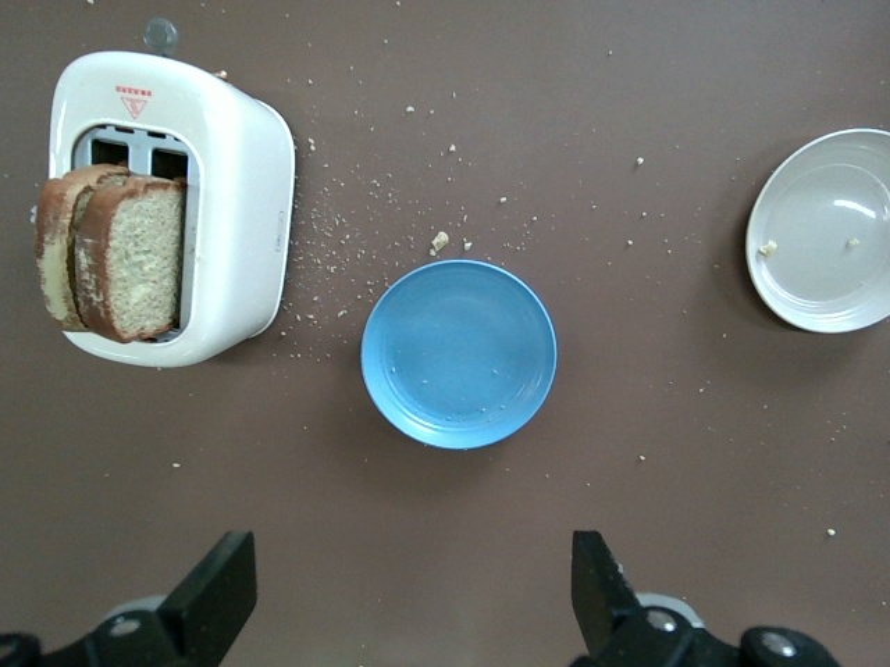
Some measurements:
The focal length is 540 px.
Do you know how wide the blue plate @ (459, 343) is (metres)? A rough figure will do. Leave out the unit.
0.20

If you stretched a string from the blue plate @ (459, 343) straight to the white toaster @ (159, 114), how long would it be (metres)? A rough figure will do. Leave out the unit.
0.33

